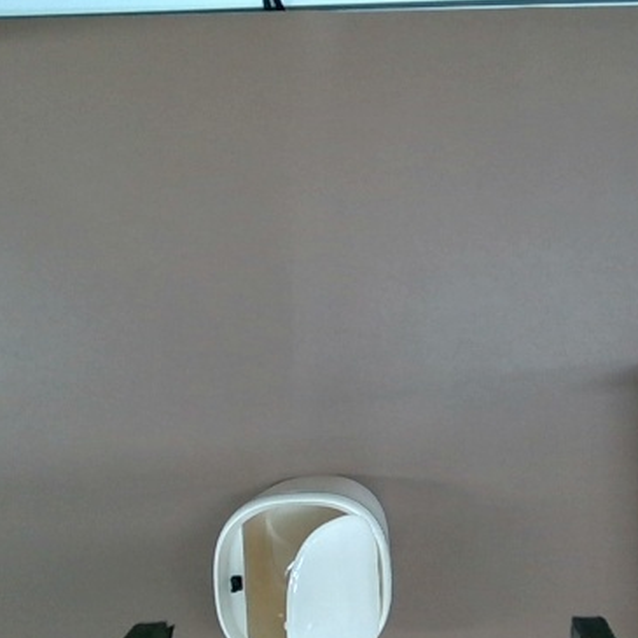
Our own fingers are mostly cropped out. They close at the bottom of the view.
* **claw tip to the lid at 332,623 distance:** 336 millimetres.
